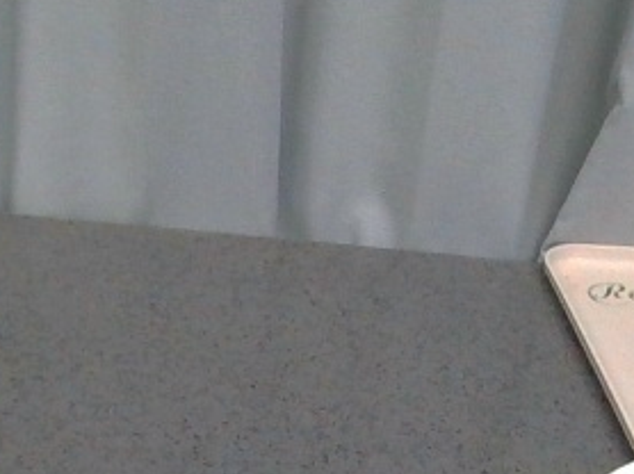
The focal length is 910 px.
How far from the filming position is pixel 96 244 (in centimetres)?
68.1

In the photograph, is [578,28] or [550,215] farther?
[550,215]

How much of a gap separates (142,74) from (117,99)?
0.027 m

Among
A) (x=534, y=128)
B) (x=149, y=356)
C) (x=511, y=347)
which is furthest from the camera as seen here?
(x=534, y=128)

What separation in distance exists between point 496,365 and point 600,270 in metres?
0.174

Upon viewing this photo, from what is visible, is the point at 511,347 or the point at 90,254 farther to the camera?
the point at 90,254

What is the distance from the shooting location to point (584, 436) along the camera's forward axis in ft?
1.711

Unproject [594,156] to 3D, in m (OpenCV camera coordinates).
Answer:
(0.197, -0.056, 0.676)

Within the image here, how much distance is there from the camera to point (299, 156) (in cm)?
68.8

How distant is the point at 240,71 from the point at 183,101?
0.047m

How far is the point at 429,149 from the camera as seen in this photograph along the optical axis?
674mm

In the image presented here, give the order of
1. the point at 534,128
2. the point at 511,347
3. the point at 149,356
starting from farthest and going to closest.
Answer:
the point at 534,128 > the point at 511,347 > the point at 149,356

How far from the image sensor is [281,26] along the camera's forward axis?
638 millimetres

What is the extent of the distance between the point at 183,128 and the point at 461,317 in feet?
0.790

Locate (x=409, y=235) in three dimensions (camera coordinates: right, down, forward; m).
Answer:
(0.070, 0.001, 0.709)

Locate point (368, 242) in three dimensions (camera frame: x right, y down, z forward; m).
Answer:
(0.039, 0.006, 0.716)

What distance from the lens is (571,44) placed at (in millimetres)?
650

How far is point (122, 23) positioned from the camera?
639mm

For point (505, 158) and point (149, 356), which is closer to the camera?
point (149, 356)

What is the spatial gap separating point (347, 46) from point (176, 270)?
0.195 metres

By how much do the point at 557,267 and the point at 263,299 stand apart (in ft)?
0.753

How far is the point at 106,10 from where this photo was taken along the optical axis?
2.084ft

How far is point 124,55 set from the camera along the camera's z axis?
0.649 m
